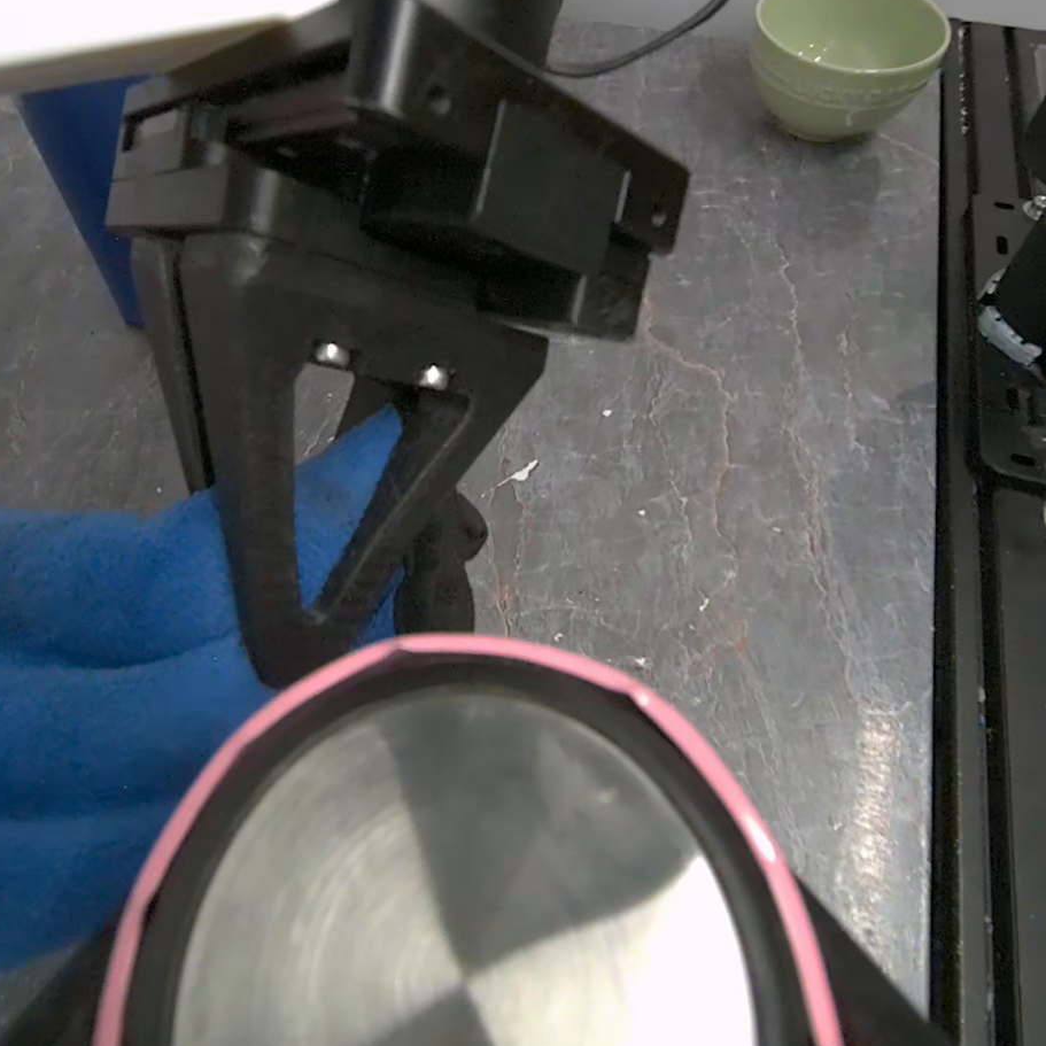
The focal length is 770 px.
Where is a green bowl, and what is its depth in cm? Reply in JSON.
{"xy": [853, 39], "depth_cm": 52.5}
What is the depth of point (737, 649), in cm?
32.9
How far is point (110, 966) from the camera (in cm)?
6.8
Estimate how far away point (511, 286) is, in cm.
13.3
